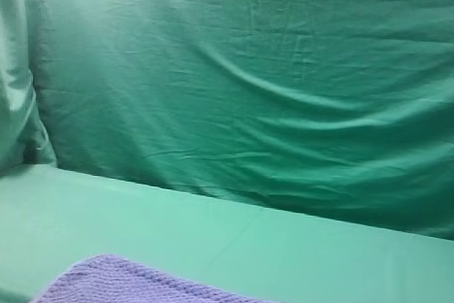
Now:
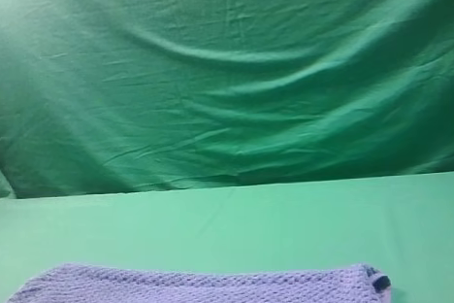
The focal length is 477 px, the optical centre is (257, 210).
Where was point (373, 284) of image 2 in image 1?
out of view
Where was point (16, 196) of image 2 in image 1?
[58, 165]
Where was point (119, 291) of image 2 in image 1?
[153, 291]
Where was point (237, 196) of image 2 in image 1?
[264, 218]
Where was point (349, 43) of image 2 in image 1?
[397, 108]
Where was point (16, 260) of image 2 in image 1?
[57, 233]
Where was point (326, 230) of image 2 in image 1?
[340, 274]
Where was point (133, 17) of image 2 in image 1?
[207, 37]
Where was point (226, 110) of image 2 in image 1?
[271, 137]
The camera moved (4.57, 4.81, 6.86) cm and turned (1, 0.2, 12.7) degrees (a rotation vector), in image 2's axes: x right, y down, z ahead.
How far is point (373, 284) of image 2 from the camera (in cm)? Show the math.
In image 1: out of view, so can't triangulate
Depth by eye ≈ 46.3 cm
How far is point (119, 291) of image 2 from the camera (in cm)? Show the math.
In image 1: (153, 291)
Lens distortion: small
Without the rotation = (153, 291) rotated by (-1, -0.2, -12.7) degrees = (172, 321)
Shift in x = 172 - 119 = 53 px
Pixels from centre = 172 - 257 = -85 px
Depth = (focal length * move right - pixels from centre * move ahead) / shift = (477 * 4.57 - (-85) * 6.86) / 53 = (2179.89 - (-583.1)) / 53 = 2762.99 / 53 = 52.1 cm
